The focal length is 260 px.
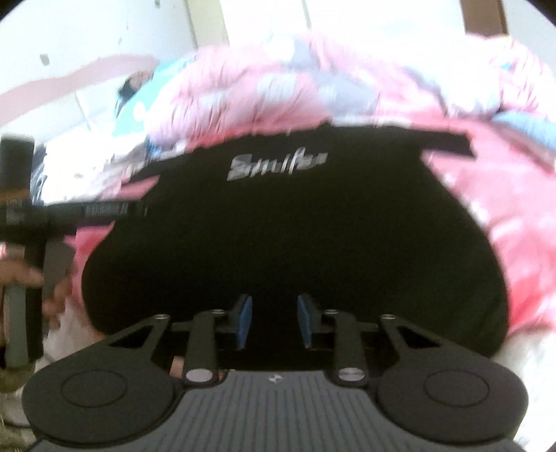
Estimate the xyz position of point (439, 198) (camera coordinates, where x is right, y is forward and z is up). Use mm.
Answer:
(173, 238, 44)

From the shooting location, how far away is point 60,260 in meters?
0.17

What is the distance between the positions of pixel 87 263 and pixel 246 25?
2.25 meters

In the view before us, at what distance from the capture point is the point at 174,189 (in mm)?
405

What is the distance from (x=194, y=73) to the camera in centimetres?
61.1

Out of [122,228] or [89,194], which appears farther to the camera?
[89,194]

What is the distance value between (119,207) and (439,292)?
0.847ft

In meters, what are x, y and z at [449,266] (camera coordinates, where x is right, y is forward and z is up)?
(0.137, 0.174, -0.021)

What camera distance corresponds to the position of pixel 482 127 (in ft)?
1.51

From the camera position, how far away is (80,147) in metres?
0.51

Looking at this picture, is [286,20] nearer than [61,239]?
No

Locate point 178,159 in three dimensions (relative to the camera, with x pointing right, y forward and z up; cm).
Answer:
(-22.1, 54.9, 18.2)

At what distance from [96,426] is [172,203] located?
35.7 cm

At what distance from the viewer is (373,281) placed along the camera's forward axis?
188mm

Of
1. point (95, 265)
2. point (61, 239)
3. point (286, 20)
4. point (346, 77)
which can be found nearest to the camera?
point (61, 239)

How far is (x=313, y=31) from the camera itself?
574mm

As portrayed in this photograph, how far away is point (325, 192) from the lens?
0.30m

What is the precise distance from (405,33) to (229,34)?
191.2 cm

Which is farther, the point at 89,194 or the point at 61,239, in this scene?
the point at 89,194

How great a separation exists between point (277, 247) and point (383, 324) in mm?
163

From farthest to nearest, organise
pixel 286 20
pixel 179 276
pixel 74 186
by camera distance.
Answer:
1. pixel 286 20
2. pixel 74 186
3. pixel 179 276

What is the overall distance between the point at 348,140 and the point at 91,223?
1.379 ft

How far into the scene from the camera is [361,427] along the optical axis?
4.1 centimetres
